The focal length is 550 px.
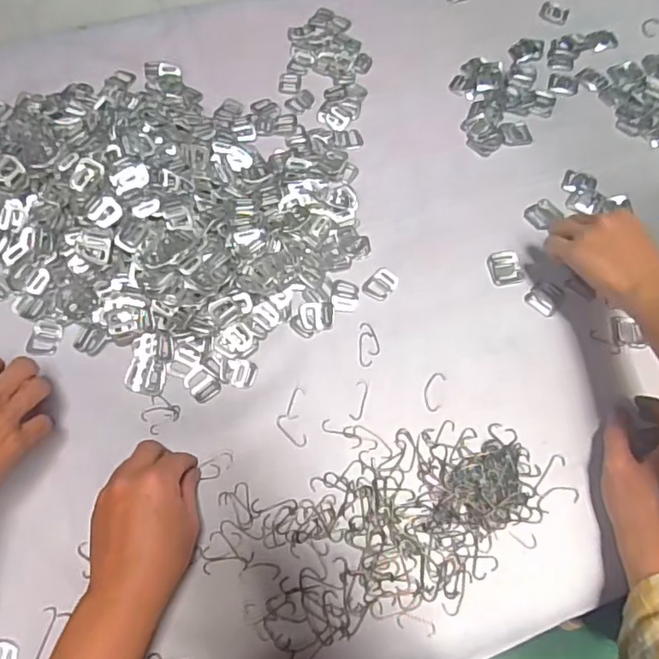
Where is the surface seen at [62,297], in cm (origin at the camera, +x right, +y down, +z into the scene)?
(-25.1, -3.0, 51.3)

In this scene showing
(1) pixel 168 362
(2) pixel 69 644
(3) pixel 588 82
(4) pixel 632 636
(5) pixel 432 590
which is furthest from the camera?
(3) pixel 588 82

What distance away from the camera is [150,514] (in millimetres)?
365

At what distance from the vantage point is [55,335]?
1.645 feet

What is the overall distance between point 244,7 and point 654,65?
0.51 meters

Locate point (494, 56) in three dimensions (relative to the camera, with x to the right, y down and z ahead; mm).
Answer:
(202, -334, 680)

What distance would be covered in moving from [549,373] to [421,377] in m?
0.12

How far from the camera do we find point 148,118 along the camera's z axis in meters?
0.59

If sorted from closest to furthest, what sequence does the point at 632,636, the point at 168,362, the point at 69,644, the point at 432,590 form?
the point at 69,644 → the point at 632,636 → the point at 432,590 → the point at 168,362

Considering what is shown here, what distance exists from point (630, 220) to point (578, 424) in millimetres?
185

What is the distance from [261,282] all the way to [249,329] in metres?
0.05

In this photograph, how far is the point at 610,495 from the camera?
0.45 metres

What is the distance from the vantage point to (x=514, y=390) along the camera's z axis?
51.2cm

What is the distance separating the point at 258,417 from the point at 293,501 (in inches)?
3.09

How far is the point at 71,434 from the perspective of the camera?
467 millimetres

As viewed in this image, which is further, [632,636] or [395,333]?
[395,333]

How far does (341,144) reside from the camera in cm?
61.3

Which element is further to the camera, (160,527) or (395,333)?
(395,333)

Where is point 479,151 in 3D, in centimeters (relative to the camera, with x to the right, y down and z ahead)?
(16.8, -20.0, 62.2)

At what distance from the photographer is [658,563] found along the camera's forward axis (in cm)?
40.9

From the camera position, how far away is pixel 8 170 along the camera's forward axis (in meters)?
0.52

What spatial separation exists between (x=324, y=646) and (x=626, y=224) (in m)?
0.42

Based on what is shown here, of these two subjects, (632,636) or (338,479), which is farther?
(338,479)
